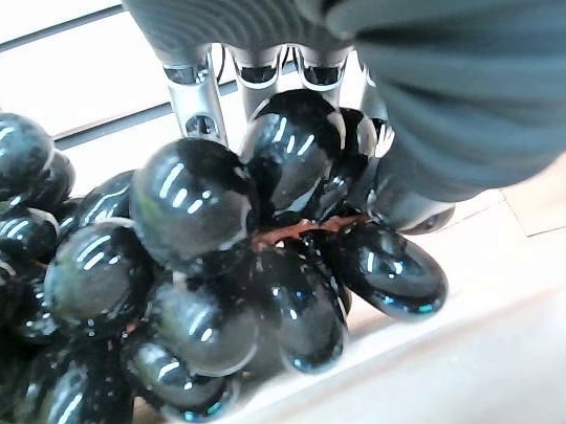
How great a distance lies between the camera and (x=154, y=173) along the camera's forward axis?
79mm

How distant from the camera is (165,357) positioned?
0.082 m

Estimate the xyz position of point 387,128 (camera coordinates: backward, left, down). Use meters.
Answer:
(-0.124, -0.039, -0.031)

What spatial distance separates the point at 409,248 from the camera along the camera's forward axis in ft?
0.301

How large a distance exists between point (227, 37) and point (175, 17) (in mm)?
11

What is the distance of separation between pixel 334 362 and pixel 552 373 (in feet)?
0.326

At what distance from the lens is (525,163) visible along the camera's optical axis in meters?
0.064

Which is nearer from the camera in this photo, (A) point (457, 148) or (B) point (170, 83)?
(A) point (457, 148)

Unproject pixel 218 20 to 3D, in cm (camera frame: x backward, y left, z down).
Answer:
(-7.4, 1.3, -4.0)

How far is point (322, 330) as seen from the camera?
0.084m

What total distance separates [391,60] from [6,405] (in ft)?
0.426

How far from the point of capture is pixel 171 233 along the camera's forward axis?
74 millimetres

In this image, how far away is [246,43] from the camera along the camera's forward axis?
0.080m

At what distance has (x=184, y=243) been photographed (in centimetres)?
7.4

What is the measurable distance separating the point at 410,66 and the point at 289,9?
2.8 cm

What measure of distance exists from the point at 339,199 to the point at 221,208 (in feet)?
0.116

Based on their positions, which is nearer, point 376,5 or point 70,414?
point 376,5

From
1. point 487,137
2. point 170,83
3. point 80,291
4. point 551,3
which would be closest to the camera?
point 551,3

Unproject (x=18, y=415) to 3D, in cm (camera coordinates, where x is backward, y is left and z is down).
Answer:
(-8.8, 7.1, 5.5)

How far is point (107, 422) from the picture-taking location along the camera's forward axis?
0.084m

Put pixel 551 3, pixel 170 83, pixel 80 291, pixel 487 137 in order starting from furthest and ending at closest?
1. pixel 170 83
2. pixel 80 291
3. pixel 487 137
4. pixel 551 3

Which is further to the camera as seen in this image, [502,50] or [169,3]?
[169,3]

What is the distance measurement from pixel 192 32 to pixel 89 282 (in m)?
0.063
